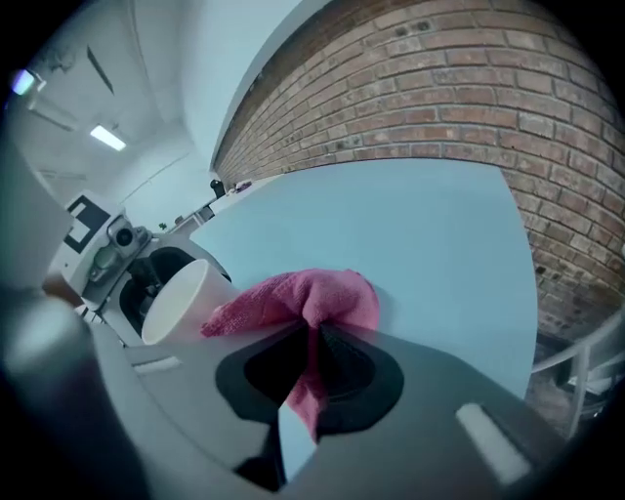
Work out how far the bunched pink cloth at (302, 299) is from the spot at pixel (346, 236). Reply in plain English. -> A straight line from the bunched pink cloth at (302, 299) to the spot at pixel (346, 236) would be 13.7 cm long.
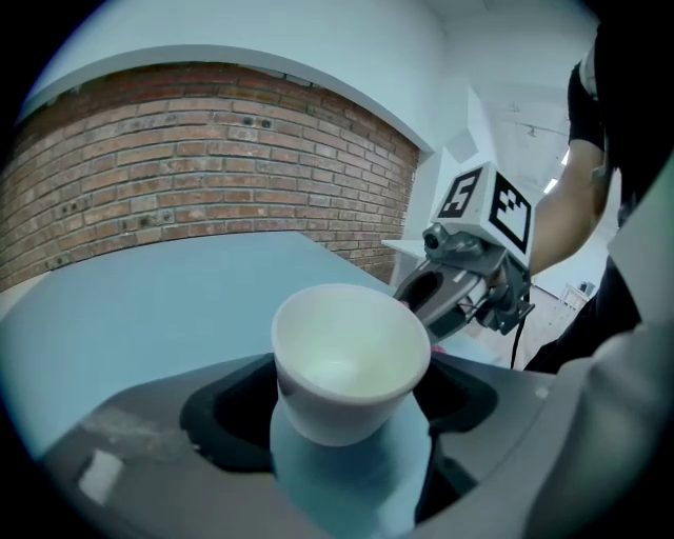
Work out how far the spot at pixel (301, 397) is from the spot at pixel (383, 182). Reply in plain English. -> A straight line from the spot at pixel (301, 397) to the spot at pixel (383, 182) would be 105.9 cm long.
